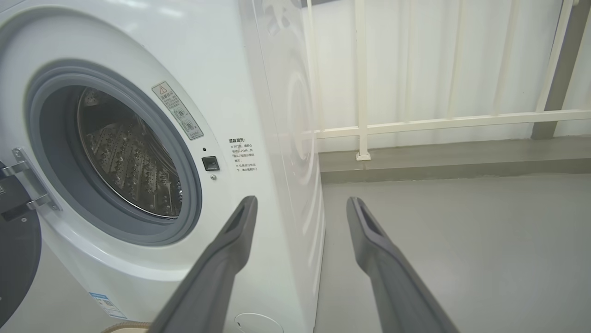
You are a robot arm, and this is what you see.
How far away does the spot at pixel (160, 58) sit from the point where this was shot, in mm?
About 257 millimeters.
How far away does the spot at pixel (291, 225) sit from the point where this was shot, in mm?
About 370 millimeters.
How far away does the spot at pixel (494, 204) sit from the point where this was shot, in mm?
About 837 millimeters.
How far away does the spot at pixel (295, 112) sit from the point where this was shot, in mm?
About 454 millimeters.
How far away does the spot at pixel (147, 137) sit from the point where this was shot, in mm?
About 753 millimeters.
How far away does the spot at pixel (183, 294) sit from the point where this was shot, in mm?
About 63 millimeters.
